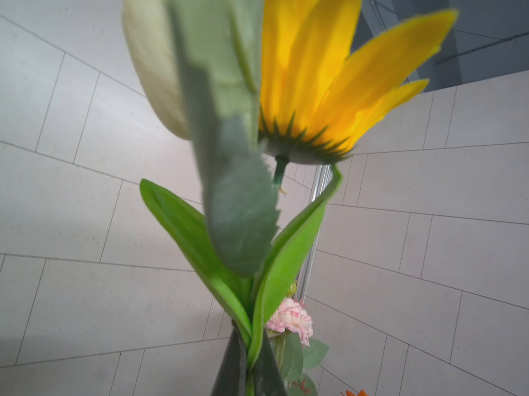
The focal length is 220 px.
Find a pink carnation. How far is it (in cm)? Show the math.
Location: (291, 318)
Opposite edges: (289, 330), (302, 304)
Size in pixels = sqrt((302 - 289)^2 + (330 - 304)^2) = 29 px
Real size ≈ 3.6 cm
Distance = focal length * real size / size in pixels = 220 * 3.6 / 29 = 27.3 cm
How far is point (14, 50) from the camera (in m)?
0.25
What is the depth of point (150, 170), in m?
0.35
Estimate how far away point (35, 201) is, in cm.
27.3
